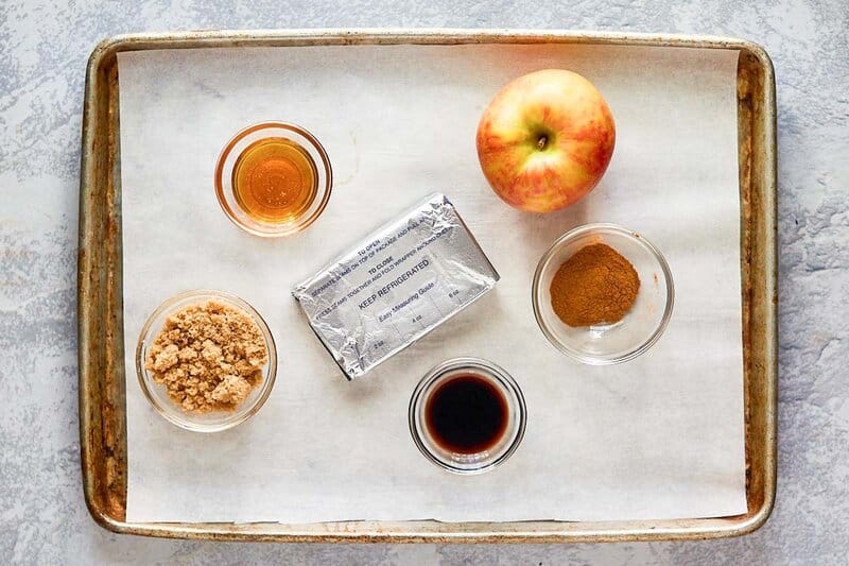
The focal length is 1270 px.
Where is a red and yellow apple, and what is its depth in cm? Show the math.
Pixel: (546, 140)
Edges: (507, 202), (584, 78)
Apparent size = √((584 - 507)² + (202 - 78)²) = 146 px
Actual size ≈ 8.8 cm
Distance from the camera = focal length × actual size / apparent size = 1270 × 8.8 / 146 = 76.5 cm
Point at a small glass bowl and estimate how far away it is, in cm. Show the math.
Pixel: (631, 323)
Edges: (589, 363), (626, 229)
Apparent size = √((626 - 589)² + (363 - 229)²) = 139 px
Actual size ≈ 9.0 cm
Distance from the camera = focal length × actual size / apparent size = 1270 × 9.0 / 139 = 82.2 cm
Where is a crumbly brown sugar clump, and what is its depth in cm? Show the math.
Pixel: (208, 357)
Edges: (148, 370), (264, 344)
Apparent size = √((264 - 148)² + (370 - 344)²) = 119 px
Actual size ≈ 7.6 cm
Distance from the camera = focal length × actual size / apparent size = 1270 × 7.6 / 119 = 81.1 cm
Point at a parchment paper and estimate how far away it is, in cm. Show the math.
Pixel: (378, 177)
Edges: (123, 241), (739, 326)
Apparent size = √((739 - 123)² + (326 - 241)²) = 622 px
Actual size ≈ 40.2 cm
Distance from the camera = focal length × actual size / apparent size = 1270 × 40.2 / 622 = 82.1 cm
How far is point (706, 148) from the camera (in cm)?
81.5
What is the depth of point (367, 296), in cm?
81.7
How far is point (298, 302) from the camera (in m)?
0.815
